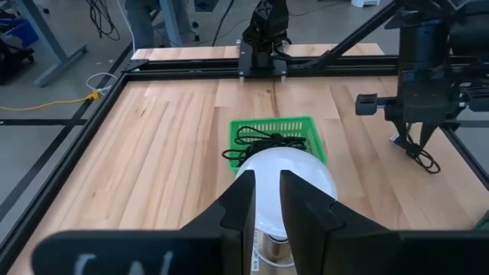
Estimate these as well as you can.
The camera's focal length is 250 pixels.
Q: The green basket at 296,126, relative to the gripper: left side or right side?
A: right
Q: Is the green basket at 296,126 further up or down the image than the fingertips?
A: Up
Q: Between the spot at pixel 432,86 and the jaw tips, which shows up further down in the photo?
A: The jaw tips
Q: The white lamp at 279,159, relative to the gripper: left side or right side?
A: right
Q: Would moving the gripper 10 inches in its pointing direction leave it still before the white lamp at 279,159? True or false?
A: False
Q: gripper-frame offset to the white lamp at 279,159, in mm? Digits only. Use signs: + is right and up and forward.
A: 21, -45, 126
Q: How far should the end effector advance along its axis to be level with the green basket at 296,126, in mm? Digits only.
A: 350
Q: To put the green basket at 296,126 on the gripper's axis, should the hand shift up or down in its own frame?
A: down
